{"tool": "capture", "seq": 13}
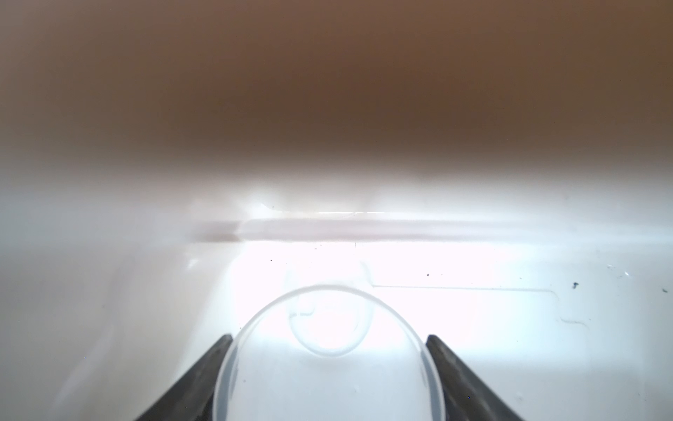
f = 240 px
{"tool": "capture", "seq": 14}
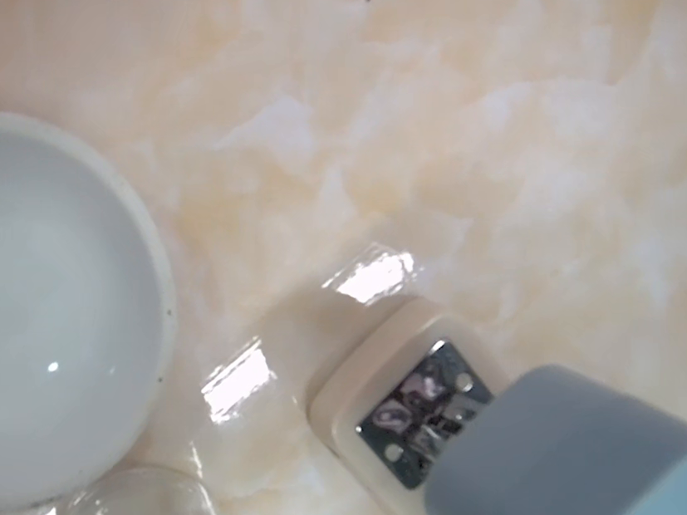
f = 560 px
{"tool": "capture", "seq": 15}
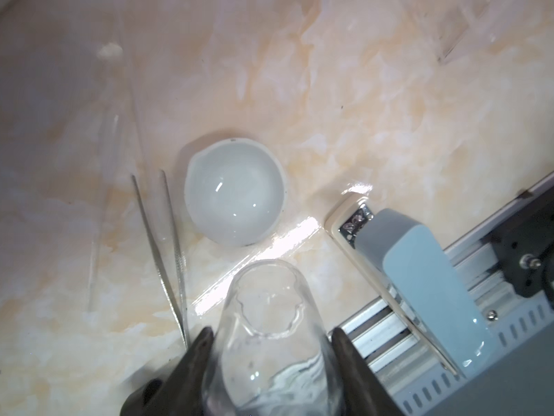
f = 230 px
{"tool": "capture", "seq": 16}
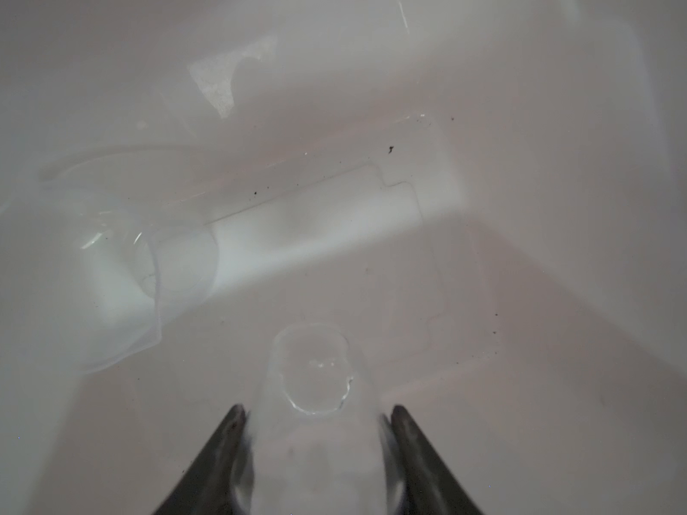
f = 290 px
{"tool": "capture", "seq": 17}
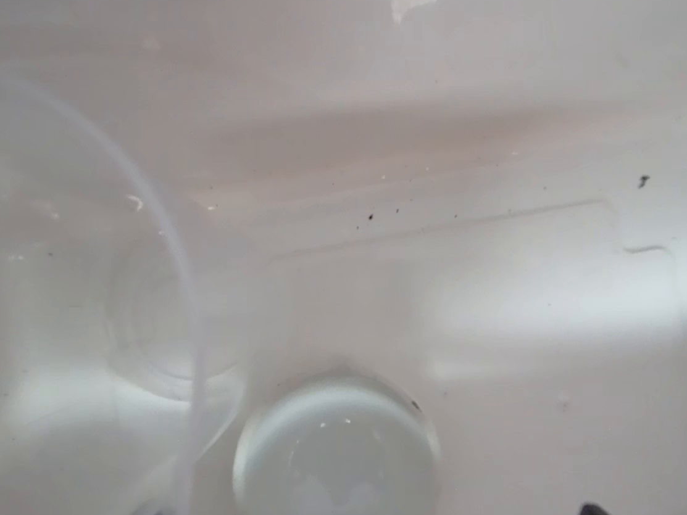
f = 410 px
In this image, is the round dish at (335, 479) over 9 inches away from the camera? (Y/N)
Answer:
N
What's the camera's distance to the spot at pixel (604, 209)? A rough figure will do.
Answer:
About 6 inches from the camera.
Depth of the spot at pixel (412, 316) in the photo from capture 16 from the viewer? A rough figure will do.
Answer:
9 inches or so.
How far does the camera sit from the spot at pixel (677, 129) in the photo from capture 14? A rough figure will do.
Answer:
I'd estimate 7 inches.
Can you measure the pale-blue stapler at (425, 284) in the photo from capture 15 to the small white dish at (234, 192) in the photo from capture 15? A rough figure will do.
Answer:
Around 5 inches.
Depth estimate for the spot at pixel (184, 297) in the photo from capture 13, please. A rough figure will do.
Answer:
Its depth is about 7 inches.
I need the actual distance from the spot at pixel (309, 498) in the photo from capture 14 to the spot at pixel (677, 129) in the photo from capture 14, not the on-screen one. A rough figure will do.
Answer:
Estimated: 5 inches.
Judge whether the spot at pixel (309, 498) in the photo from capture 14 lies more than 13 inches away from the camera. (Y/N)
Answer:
N
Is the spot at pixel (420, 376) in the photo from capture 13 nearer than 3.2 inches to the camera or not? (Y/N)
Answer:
N
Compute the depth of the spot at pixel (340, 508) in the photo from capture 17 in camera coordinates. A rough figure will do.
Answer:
Maybe 5 inches.
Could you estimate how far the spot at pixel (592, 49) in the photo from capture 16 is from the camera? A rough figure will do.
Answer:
5 inches, roughly.
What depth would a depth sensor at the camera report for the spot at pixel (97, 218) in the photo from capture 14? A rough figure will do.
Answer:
Looks like 4 inches.
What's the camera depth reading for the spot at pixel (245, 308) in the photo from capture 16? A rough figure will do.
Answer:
The camera is 8 inches from the spot at pixel (245, 308) in the photo from capture 16.
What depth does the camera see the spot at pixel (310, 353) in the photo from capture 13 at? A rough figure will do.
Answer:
Roughly 7 inches.
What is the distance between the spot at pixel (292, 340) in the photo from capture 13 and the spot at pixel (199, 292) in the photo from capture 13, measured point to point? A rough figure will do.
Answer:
That's roughly 3 inches.
